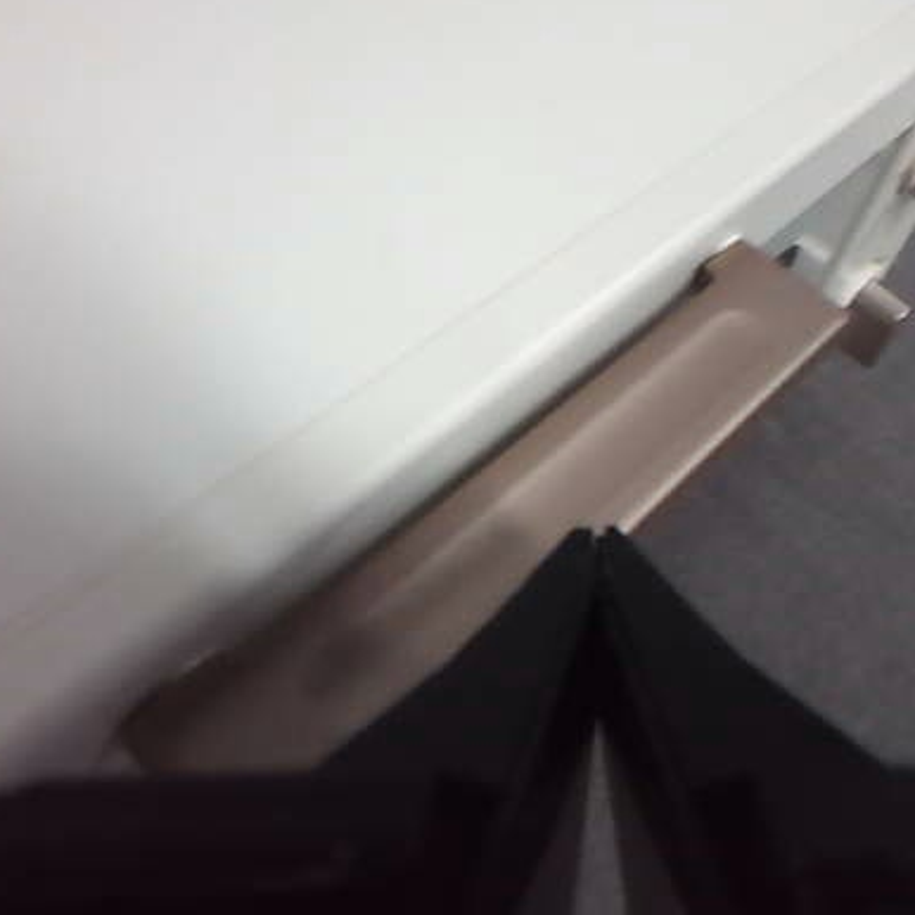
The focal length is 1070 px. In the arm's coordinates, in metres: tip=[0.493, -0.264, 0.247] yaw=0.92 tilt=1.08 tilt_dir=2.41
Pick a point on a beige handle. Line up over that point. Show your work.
Beige handle: at (622, 442)
Going straight down, the gripper lands at: (582, 672)
Error right in the image ≈ 0.008 m
Error up in the image ≈ 0.044 m
Image right, in the arm's axes = (cos(yaw), sin(yaw)) = (cos(0.92), sin(0.92)) = (0.606, 0.796)
Image up, in the arm's axes = (-sin(yaw), cos(yaw)) = (-0.796, 0.606)
Move = error right * image right + error up * image up = 0.008 * (0.606, 0.796) + 0.044 * (-0.796, 0.606) = (-0.030, 0.033) m
New position = tip + move = (0.493, -0.264) + (-0.030, 0.033) = (0.463, -0.231) m
Length of the move = sqrt((-0.030)^2 + 0.033^2) = 0.045 m
Lined up to begin with (within 0.02 m)? 0.045 >= 0.02, so no
